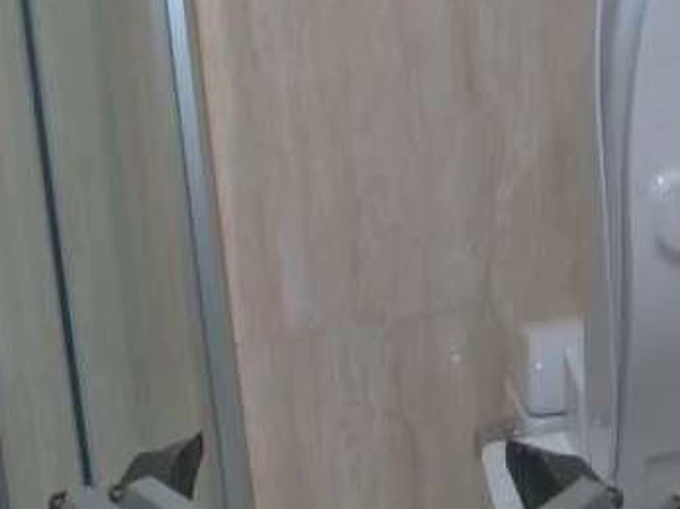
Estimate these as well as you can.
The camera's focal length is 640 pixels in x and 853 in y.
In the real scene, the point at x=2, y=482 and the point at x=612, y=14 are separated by five hundred forty-two millimetres, point to point.
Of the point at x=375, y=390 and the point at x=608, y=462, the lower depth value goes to the point at x=608, y=462.
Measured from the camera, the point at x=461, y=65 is eight hundred eighty-three millimetres away.
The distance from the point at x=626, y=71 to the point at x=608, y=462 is two hundred forty-seven millimetres.
